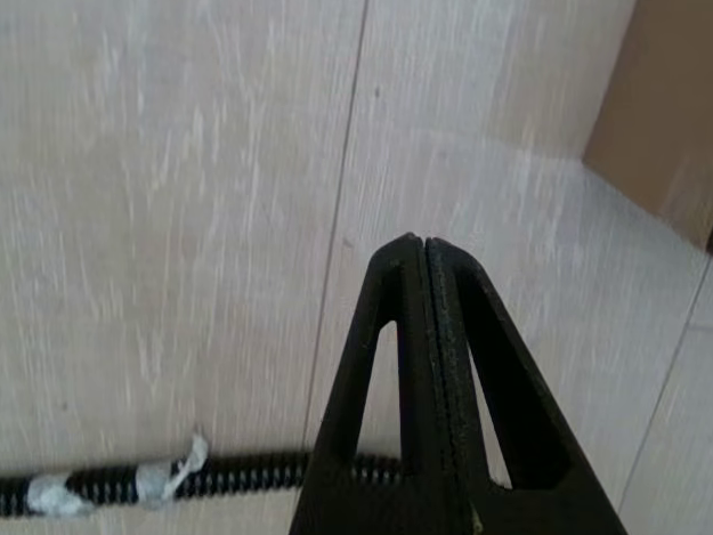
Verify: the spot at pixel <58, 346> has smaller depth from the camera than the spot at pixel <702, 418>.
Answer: yes
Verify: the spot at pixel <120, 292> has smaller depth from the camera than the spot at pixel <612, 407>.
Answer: yes
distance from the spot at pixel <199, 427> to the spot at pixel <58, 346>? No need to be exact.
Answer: 3 inches
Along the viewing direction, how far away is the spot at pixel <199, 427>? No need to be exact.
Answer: 16 inches
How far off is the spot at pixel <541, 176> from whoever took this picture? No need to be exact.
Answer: 15 inches
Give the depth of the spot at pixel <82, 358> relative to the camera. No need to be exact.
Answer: 15 inches
